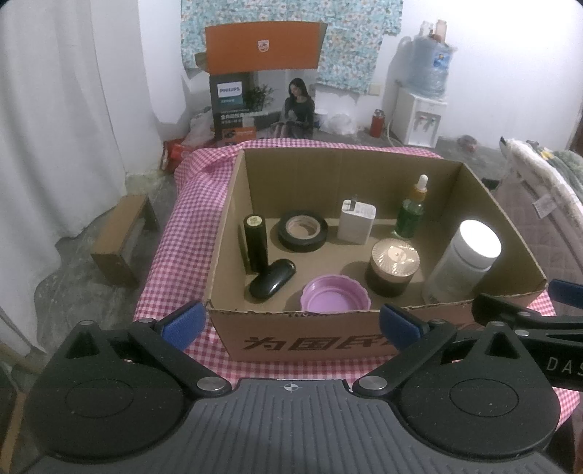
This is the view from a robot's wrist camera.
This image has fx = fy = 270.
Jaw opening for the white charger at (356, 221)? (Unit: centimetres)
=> 4.2 cm.
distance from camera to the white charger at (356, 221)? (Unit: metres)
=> 0.333 m.
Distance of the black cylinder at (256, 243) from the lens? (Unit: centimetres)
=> 28.0 cm.
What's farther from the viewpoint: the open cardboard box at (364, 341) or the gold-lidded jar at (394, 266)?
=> The gold-lidded jar.
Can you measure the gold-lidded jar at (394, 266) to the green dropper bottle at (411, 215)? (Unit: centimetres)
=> 9.5 cm.
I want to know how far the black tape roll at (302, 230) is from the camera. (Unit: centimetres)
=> 36.0 cm.
